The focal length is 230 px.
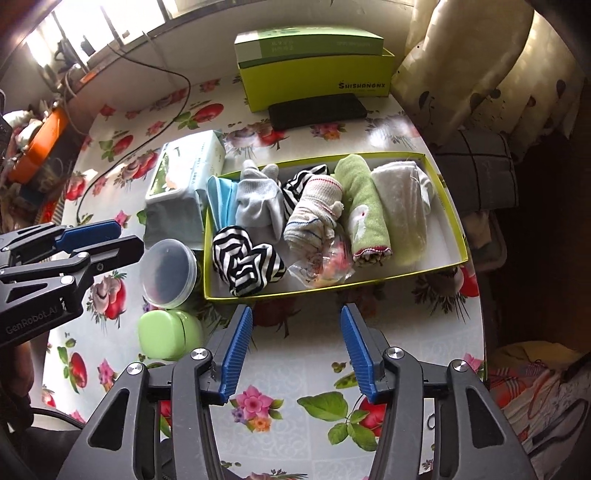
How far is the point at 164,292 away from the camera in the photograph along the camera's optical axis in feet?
0.64

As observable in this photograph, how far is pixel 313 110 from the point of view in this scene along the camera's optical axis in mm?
331

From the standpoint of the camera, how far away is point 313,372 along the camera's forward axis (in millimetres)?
209

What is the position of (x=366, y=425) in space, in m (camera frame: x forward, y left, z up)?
(0.180, -0.076, -0.185)

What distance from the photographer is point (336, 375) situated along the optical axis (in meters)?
0.20

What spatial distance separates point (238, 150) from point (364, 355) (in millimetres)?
336

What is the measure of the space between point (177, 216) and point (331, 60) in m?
0.34

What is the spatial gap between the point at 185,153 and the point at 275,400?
309 mm

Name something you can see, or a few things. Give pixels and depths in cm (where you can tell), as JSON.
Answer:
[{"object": "green towel", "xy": [364, 211], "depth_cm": 20.2}, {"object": "shallow yellow-green box", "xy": [388, 274]}, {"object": "rolled white sock", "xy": [314, 211], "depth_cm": 20.4}]

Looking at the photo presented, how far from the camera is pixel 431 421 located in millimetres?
168

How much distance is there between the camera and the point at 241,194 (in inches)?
9.25

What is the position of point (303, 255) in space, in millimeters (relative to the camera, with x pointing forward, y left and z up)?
(215, -8, -4)

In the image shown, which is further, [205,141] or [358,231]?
[205,141]

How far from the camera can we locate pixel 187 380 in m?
0.06

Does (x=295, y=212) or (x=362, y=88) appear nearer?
(x=295, y=212)

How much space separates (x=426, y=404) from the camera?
0.18m

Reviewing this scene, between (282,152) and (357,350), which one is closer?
(357,350)

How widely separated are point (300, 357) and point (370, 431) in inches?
4.69
